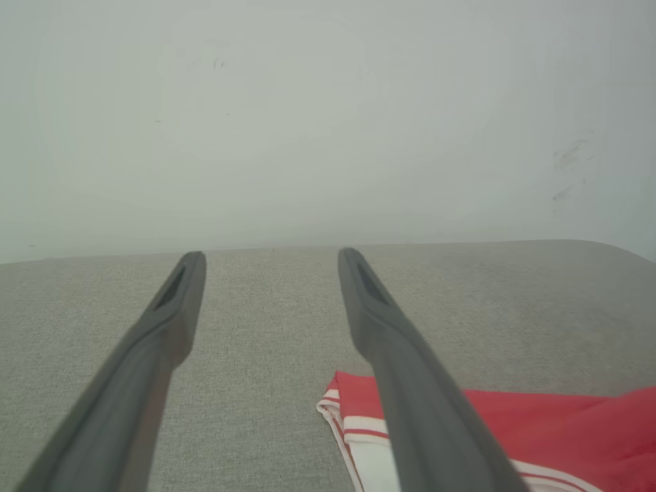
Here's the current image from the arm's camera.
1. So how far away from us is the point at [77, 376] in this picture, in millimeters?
262 mm
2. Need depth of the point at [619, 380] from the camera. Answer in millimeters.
326 mm
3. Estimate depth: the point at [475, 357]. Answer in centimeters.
33.3 cm
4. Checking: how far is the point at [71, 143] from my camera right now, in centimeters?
51.6 cm
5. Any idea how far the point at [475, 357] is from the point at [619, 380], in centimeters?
12.9 cm
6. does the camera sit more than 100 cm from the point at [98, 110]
no
